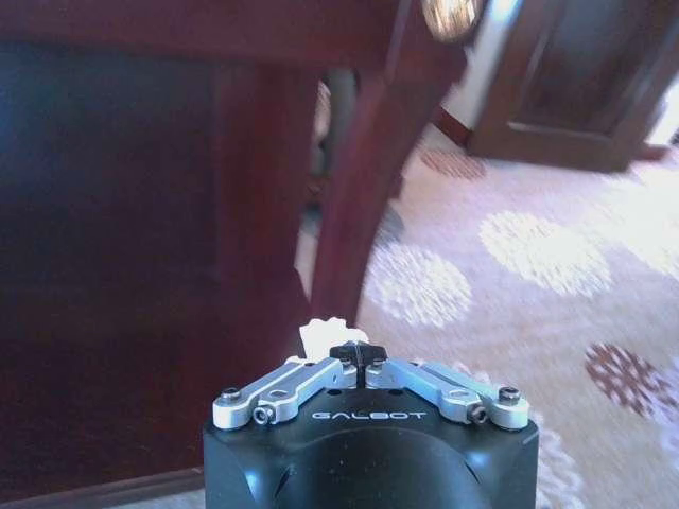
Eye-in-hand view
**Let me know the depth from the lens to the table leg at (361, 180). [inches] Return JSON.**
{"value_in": 17}

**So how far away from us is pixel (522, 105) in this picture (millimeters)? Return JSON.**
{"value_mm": 1794}

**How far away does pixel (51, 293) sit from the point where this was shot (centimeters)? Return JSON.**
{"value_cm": 81}

